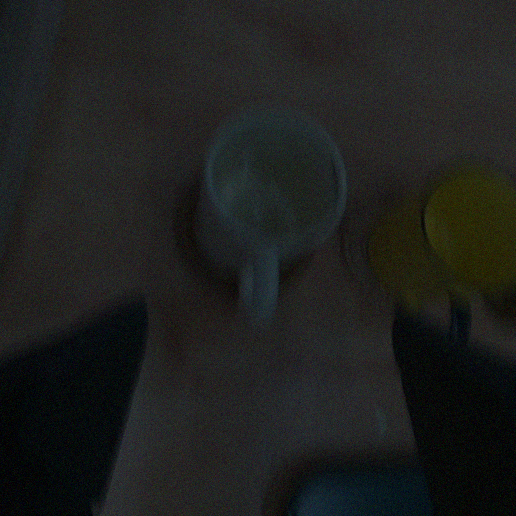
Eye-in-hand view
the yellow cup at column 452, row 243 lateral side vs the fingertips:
right
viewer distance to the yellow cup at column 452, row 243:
34.6cm
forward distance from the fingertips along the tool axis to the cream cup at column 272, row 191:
16.4cm
